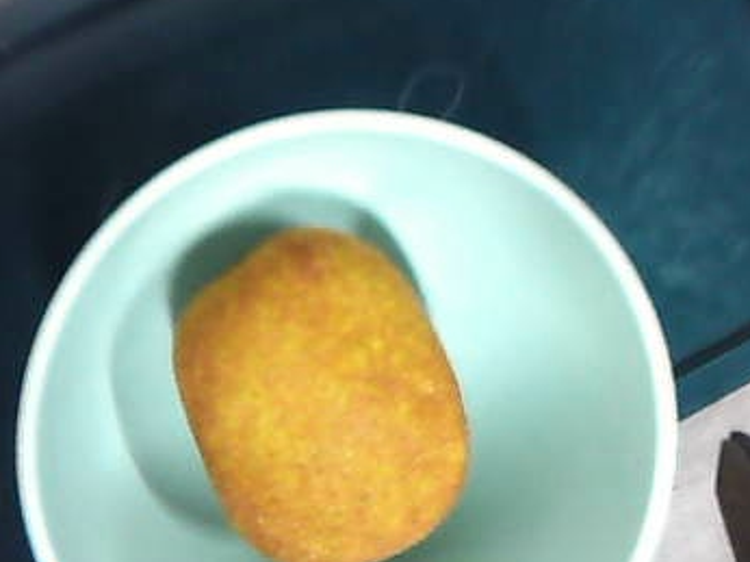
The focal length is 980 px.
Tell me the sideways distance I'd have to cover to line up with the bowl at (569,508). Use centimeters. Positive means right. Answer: 4.3
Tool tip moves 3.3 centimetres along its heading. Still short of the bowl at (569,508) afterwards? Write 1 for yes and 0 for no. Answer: 1
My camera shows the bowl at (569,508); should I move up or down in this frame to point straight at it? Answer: down
